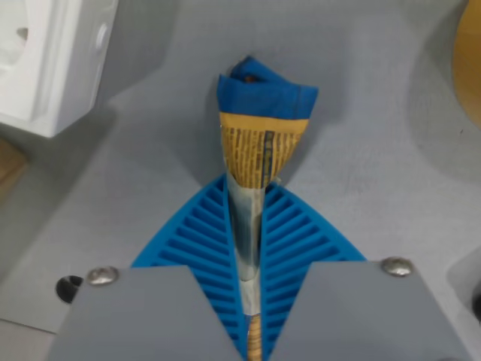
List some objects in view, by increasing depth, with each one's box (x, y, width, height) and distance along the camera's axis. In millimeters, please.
1. white plastic box: [0, 0, 118, 137], 135 mm
2. brown cardboard box: [0, 139, 27, 62], 183 mm
3. black round object: [56, 275, 27, 29], 226 mm

